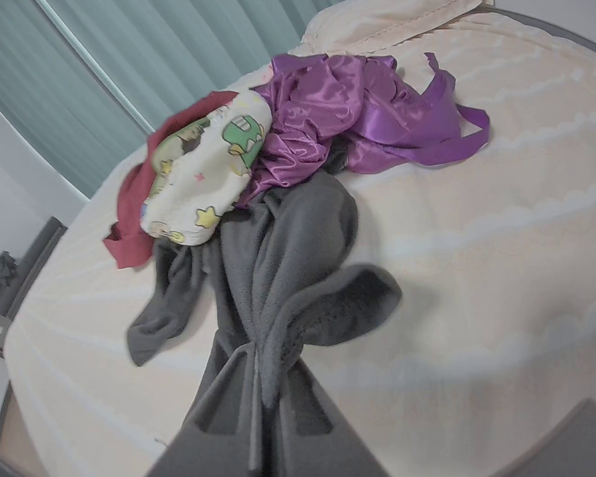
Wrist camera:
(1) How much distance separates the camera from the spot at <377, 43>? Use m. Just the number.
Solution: 0.385
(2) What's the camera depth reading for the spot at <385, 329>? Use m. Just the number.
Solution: 0.129
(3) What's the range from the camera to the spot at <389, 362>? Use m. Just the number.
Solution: 0.117
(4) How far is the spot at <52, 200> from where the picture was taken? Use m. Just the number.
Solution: 1.656
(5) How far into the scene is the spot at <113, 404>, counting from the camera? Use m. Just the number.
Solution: 0.164
